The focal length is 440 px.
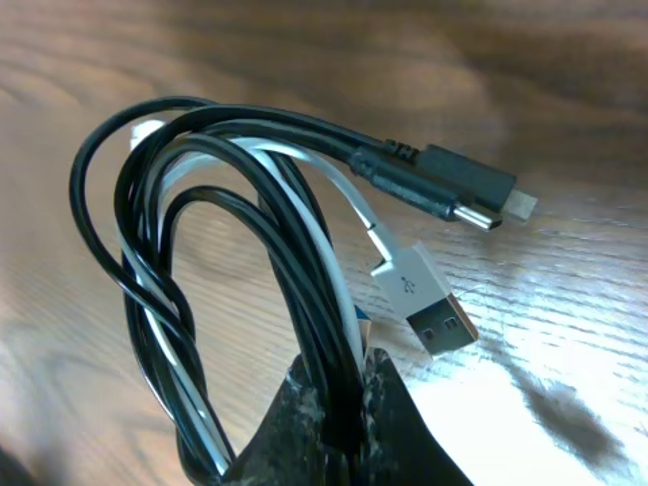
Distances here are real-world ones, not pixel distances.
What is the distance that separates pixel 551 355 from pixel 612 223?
43 mm

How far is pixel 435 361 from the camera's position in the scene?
0.507ft

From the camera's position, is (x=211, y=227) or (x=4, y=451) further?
(x=4, y=451)

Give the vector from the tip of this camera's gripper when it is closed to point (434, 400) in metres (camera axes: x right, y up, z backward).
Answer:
(0.038, -0.022, -0.063)

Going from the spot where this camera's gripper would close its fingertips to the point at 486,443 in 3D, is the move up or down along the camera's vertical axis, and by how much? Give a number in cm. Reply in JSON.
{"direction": "down", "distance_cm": 3.4}

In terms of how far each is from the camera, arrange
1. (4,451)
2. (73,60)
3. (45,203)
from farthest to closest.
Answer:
(4,451) > (45,203) > (73,60)

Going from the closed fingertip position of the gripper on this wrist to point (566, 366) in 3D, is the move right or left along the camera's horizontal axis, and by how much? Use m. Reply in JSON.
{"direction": "right", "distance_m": 0.071}

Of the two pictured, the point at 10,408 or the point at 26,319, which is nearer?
the point at 26,319

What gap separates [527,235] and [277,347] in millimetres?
119

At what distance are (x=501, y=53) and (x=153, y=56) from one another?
0.540ft

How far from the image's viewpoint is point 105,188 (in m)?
0.26

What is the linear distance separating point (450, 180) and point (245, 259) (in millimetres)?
122

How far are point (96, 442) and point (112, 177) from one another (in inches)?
8.70

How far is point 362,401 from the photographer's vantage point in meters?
0.07

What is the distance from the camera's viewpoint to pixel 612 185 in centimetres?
11.3

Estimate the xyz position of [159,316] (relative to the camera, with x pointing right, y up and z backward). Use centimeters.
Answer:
(-4.5, -2.0, -12.0)

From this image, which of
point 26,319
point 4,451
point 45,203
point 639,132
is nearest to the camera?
point 639,132

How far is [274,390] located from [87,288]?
17.2 cm

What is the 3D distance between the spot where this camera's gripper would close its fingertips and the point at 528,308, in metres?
0.07

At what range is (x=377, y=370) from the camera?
82 mm

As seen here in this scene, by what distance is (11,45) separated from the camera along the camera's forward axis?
0.30 m

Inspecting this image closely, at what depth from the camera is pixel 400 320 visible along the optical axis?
16.0cm

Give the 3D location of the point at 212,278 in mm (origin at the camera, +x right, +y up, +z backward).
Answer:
(-55, -18, -218)

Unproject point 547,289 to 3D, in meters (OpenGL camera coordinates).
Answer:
(0.066, -0.014, -0.128)

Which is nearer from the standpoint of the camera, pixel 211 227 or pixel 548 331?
pixel 548 331

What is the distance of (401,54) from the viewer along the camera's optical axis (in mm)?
140

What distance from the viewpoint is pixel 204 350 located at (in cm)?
23.4
